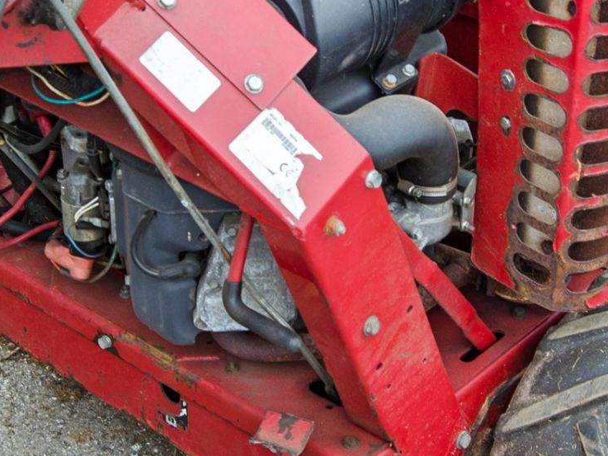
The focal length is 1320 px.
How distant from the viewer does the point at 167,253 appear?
2806 mm

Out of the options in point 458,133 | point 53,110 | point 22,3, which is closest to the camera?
point 22,3

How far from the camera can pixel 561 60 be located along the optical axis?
2.40 metres

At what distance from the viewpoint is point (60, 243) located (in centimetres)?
315

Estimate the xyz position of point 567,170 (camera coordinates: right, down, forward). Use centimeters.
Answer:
(50, -11, 251)

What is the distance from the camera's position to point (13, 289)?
3.22 metres

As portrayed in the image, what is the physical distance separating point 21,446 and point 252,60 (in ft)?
5.73

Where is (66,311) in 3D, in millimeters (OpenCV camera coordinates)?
(-557, 195, 3097)

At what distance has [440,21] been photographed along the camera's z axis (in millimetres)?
2899

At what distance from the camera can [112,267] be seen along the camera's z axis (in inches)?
124

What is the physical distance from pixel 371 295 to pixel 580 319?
639 mm

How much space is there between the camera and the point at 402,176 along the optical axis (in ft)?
9.07

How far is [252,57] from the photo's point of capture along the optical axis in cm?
222

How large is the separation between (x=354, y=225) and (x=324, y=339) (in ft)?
0.93

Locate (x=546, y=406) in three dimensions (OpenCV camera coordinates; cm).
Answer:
(50, 37, 277)

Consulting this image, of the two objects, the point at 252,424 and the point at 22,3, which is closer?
the point at 22,3

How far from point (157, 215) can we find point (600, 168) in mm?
901

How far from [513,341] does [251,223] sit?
0.79 m

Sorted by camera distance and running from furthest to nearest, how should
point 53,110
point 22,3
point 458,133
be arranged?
point 458,133 > point 53,110 > point 22,3

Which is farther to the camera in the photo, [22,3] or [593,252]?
[593,252]

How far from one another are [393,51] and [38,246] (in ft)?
3.44

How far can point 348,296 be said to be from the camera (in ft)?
7.92
